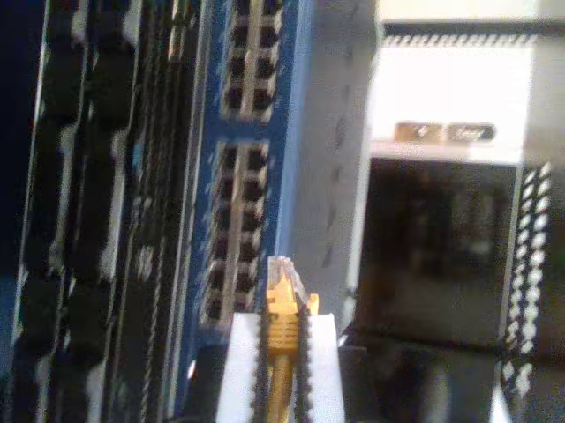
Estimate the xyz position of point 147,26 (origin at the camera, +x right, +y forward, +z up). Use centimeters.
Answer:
(-6.8, 26.1, 8.8)

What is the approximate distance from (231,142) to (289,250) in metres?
0.062

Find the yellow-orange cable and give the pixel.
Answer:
(282, 352)

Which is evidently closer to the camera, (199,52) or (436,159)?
(199,52)

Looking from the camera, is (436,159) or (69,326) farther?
(436,159)

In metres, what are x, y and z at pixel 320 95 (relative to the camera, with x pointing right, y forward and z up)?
(0.018, 0.307, 0.065)

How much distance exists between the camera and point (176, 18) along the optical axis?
258mm

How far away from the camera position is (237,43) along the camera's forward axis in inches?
10.18

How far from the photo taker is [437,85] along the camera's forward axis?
2.704 feet

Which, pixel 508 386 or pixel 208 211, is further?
pixel 508 386

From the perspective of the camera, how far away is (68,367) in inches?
10.41

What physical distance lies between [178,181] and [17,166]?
89 mm

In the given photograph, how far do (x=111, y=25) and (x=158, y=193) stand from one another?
0.282ft

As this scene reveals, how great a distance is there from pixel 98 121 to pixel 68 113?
0.017 m

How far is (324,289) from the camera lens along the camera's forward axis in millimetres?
384

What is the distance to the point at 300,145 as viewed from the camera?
273 millimetres

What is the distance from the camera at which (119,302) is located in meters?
0.260

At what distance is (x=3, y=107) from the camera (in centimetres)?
27.9
